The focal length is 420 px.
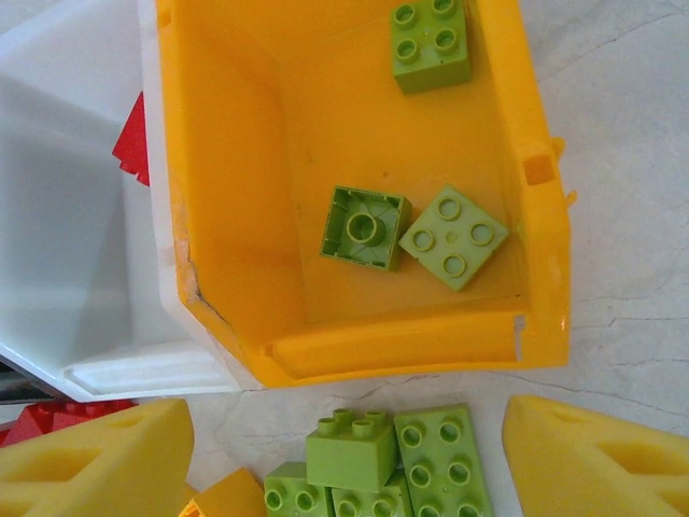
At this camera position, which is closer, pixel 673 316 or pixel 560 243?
pixel 560 243

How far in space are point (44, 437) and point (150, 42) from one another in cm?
14.7

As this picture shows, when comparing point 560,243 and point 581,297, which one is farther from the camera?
point 581,297

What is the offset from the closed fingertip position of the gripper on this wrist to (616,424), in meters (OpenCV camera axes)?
(0.047, -0.006, -0.019)

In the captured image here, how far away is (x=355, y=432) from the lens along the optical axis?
0.173 m

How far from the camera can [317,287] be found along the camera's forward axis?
20.8 centimetres

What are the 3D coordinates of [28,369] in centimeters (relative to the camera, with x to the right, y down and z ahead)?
(-15.4, 5.4, 20.7)

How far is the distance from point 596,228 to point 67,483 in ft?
0.603

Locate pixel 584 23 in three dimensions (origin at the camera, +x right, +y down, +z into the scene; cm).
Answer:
(10.2, -9.9, 17.5)

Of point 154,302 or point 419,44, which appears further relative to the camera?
point 154,302

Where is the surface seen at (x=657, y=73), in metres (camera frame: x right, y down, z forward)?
(0.124, -0.073, 0.164)

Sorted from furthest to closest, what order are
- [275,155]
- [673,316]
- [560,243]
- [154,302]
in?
[154,302] > [275,155] > [673,316] > [560,243]

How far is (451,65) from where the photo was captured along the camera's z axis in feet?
0.575

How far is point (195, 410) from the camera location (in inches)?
9.39

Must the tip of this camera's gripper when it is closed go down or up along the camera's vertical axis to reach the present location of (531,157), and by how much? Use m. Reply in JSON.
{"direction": "up", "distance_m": 0.061}

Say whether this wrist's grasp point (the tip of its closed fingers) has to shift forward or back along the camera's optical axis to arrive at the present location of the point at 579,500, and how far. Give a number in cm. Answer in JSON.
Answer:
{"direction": "back", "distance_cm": 2.7}

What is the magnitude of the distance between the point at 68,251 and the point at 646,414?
27.9 centimetres

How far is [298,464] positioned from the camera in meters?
0.207

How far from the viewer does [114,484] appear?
64 millimetres

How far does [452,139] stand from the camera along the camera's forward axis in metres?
0.189

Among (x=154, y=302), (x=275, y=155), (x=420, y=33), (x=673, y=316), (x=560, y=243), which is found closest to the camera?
(x=560, y=243)

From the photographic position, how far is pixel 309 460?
0.176m

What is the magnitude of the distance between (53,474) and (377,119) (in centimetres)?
18.1

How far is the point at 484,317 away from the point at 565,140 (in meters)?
0.089

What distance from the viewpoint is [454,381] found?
0.186m

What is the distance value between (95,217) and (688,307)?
0.290 metres

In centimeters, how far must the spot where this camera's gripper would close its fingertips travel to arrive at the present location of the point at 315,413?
12.5
